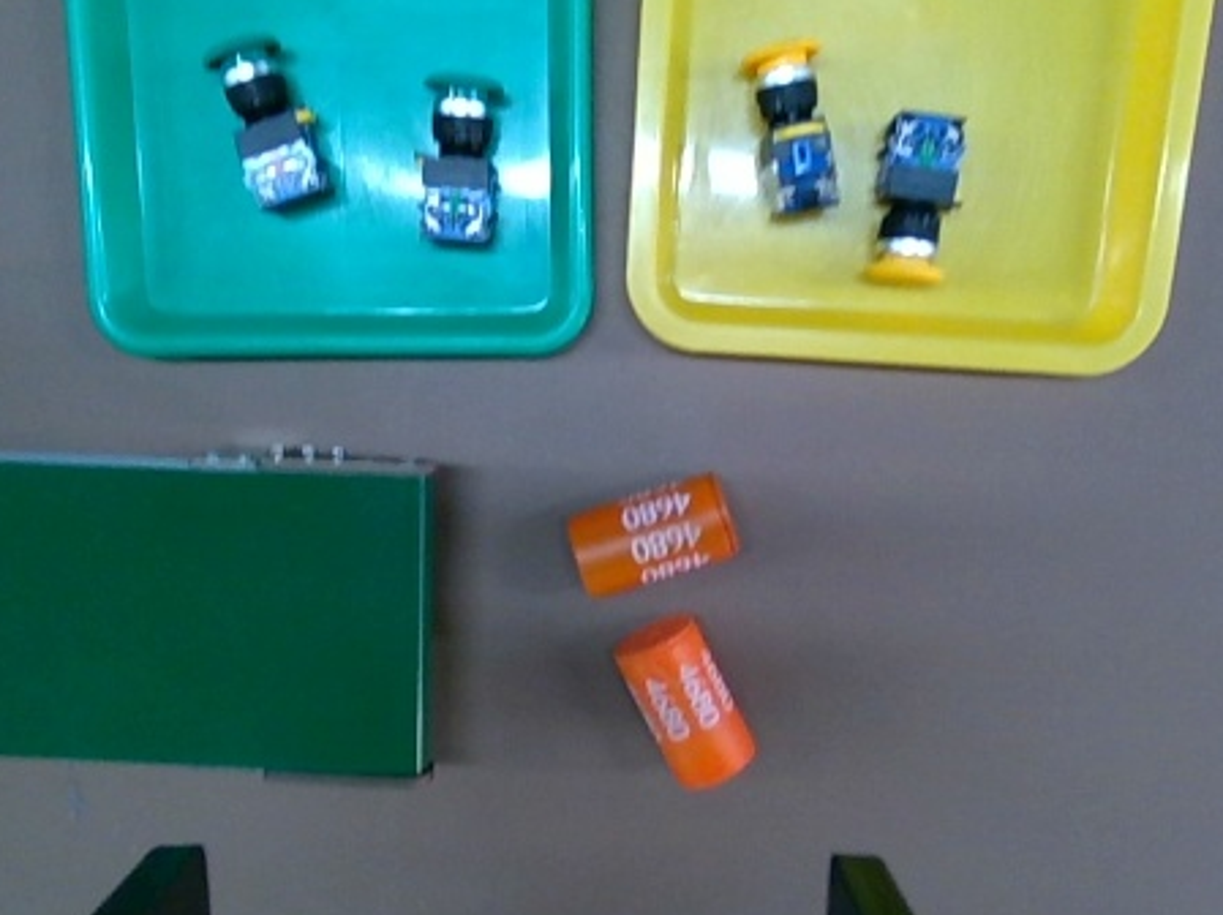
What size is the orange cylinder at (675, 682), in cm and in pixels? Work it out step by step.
Physical size ≈ 8.9 cm
Opposite edges: (648, 625), (724, 782)
Apparent size = √((724 - 648)² + (782 - 625)²) = 174 px
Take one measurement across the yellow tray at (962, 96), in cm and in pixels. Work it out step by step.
Physical size ≈ 26.4 cm
Opposite edges: (638, 79), (1198, 110)
Apparent size = √((1198 - 638)² + (110 - 79)²) = 561 px
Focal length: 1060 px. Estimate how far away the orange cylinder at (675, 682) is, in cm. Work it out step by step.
Depth = focal length · physical size / apparent size = 1060 · 8.9 / 174 = 54.2 cm
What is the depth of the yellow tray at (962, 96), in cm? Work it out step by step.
Depth = focal length · physical size / apparent size = 1060 · 26.4 / 561 = 49.9 cm
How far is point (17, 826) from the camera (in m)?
0.598
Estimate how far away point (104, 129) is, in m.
0.519
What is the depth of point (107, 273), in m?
0.527
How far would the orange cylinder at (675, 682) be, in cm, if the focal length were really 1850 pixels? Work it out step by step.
Depth = focal length · physical size / apparent size = 1850 · 8.9 / 174 = 94.6 cm
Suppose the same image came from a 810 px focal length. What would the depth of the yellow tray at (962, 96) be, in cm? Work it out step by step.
Depth = focal length · physical size / apparent size = 810 · 26.4 / 561 = 38.1 cm
